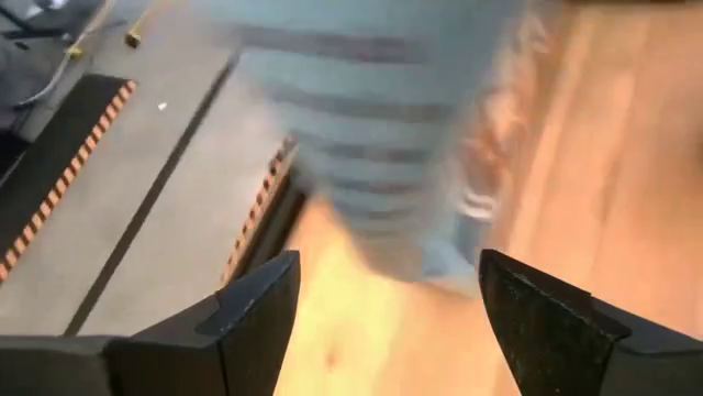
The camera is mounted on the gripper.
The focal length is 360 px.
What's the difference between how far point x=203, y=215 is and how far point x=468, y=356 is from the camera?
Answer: 121 centimeters.
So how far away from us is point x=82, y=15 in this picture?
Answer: 238 centimeters.
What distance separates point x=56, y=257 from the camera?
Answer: 155 centimeters.
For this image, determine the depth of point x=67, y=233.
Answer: 160 centimeters.
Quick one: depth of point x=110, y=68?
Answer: 204 centimeters.
